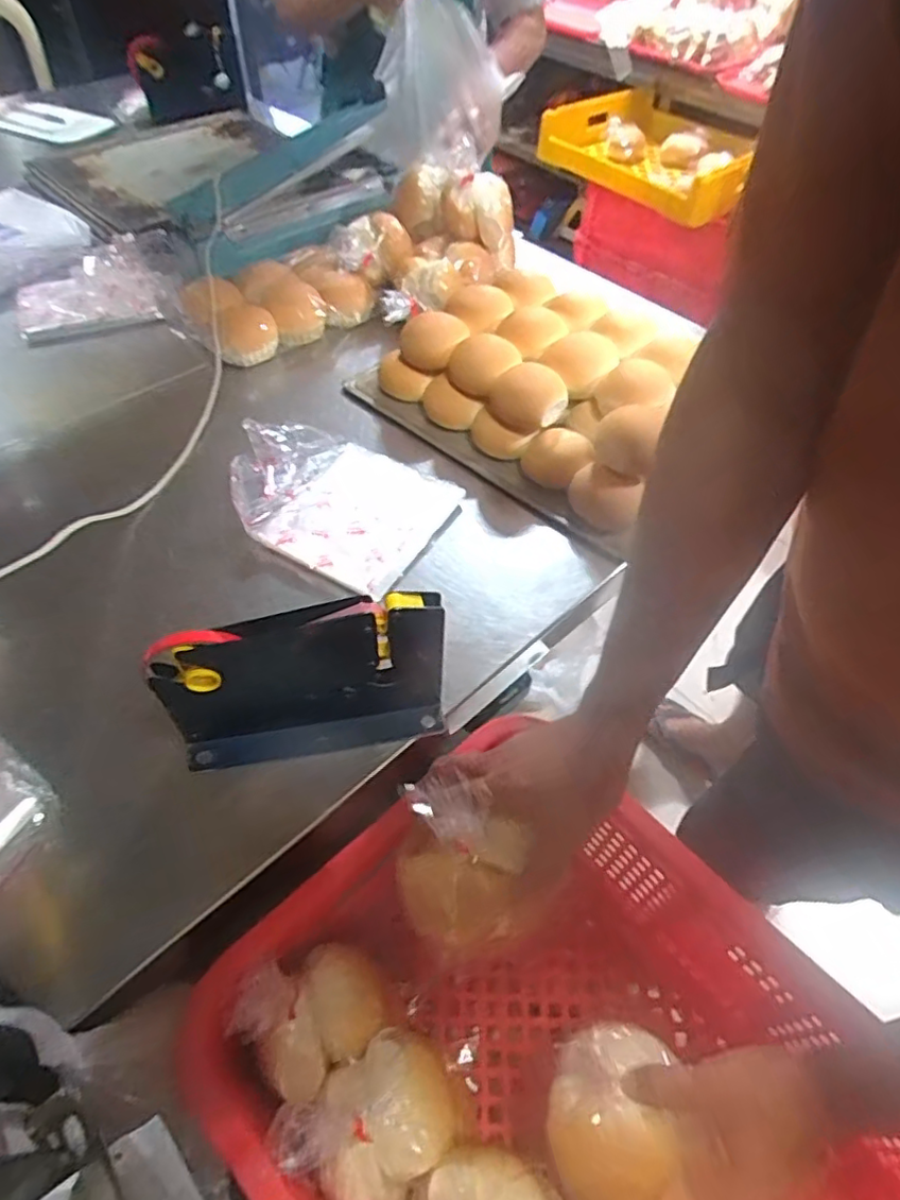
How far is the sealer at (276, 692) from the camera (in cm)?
50.3
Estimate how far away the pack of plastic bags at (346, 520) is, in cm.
70.4
